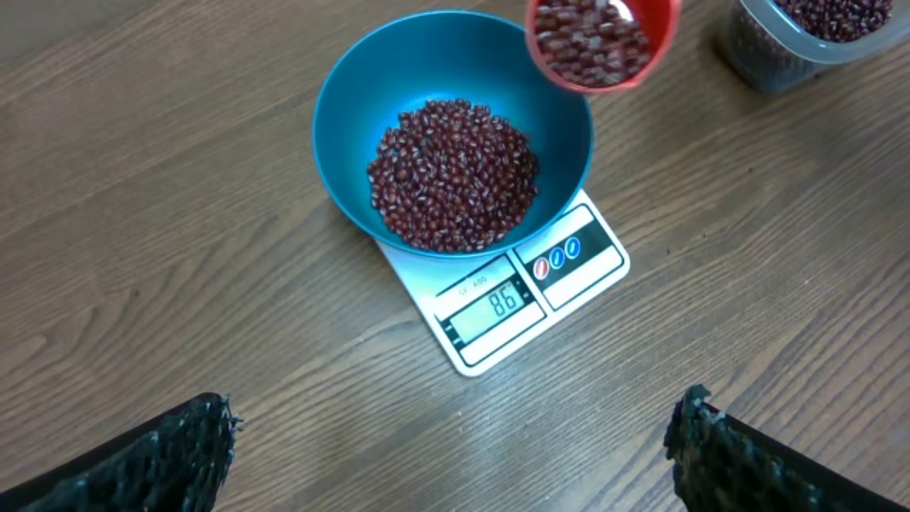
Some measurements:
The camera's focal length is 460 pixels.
Q1. Looking at the image, is the white scale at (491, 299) situated on the gripper's left or right?
A1. right

Q2. How far would the fingers have to move in a straight line to touch the light blue bowl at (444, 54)?
A2. 28.9 cm

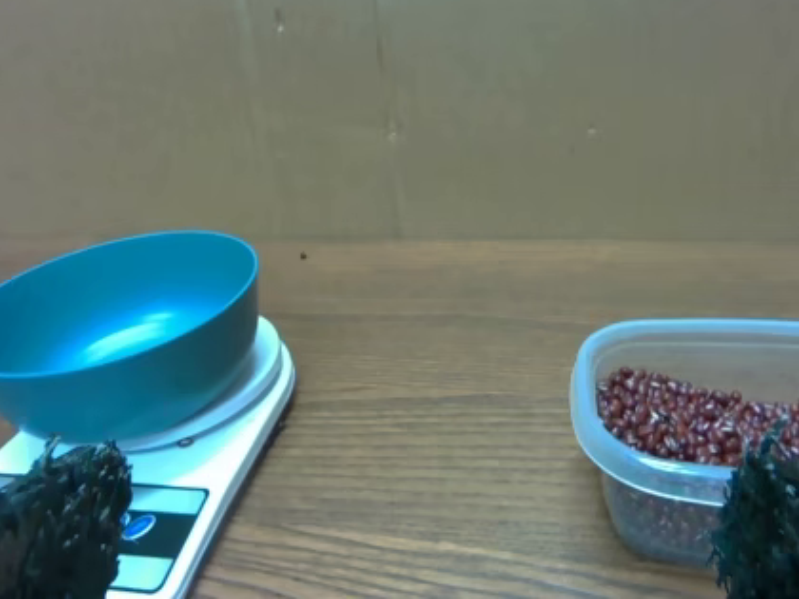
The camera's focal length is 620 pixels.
Q3. Looking at the image, is the light blue bowl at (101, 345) situated on the gripper's left or right?
A3. left

Q4. How far would the fingers have to move in a straight line to touch the white scale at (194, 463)?
A4. 28.8 cm

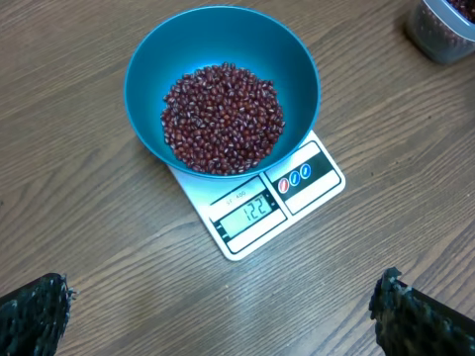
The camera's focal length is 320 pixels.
Q5. Looking at the image, is the white scale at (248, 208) situated on the gripper's left or right?
A5. right

Q6. How far would the fingers have to move in a straight line to touch the light blue bowl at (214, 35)?
A6. 28.9 cm

